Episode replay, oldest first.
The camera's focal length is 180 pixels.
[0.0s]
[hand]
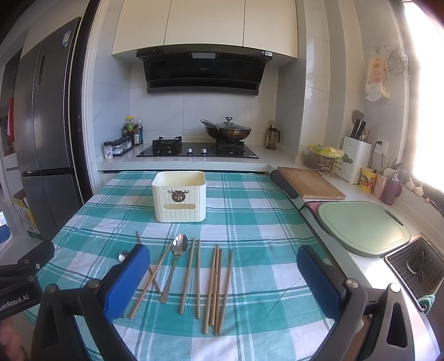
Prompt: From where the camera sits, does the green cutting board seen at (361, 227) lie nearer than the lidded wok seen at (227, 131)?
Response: Yes.

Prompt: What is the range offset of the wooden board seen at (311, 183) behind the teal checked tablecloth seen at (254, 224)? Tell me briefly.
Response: The wooden board seen at (311, 183) is farther by 5 inches.

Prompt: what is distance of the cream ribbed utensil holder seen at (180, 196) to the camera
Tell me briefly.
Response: Maybe 20 inches.

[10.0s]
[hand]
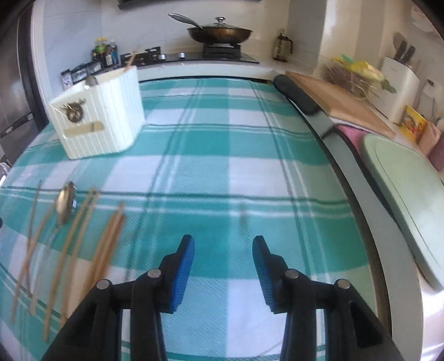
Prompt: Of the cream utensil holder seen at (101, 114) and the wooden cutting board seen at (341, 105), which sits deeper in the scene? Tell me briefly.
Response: the wooden cutting board

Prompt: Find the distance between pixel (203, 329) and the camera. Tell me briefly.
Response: 4 inches, roughly.

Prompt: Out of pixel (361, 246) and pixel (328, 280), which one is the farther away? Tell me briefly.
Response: Pixel (361, 246).

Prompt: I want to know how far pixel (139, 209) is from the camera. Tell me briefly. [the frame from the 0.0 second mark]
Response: About 23 inches from the camera.

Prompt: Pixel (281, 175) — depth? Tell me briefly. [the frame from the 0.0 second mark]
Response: About 32 inches.

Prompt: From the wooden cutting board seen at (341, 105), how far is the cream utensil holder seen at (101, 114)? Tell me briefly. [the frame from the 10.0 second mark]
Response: 17 inches

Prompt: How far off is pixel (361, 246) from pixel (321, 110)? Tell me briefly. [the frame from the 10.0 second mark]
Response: About 10 inches, straight-line.

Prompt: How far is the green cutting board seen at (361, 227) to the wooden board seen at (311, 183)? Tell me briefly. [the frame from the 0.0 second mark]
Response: Best guess: 12 inches.

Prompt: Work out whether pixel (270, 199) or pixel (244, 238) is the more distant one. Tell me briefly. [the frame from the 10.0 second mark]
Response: That's pixel (270, 199).

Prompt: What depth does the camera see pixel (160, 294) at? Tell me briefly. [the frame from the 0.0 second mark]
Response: I'd estimate 12 inches.

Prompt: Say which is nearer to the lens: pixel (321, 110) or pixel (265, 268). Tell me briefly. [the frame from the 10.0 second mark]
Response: The closer one is pixel (265, 268).

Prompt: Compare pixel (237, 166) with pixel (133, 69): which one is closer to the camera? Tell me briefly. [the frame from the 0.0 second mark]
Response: pixel (237, 166)

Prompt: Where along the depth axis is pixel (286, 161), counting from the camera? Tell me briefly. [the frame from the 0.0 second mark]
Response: The camera is 42 inches from pixel (286, 161).

